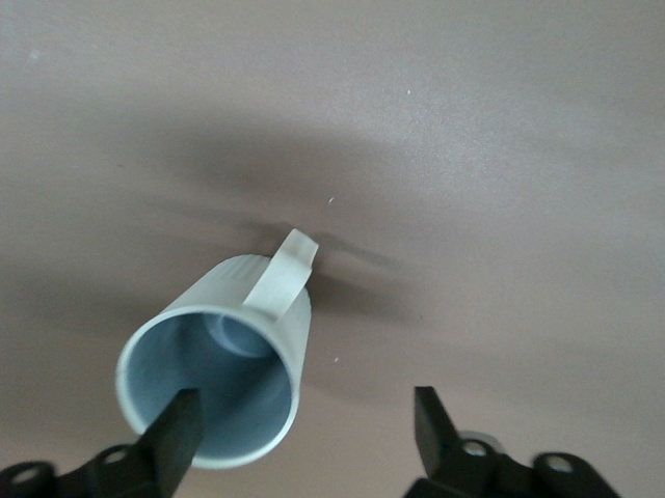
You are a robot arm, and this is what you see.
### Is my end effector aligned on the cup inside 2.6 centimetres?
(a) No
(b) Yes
a

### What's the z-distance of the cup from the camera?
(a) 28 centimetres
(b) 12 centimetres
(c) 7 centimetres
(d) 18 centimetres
a

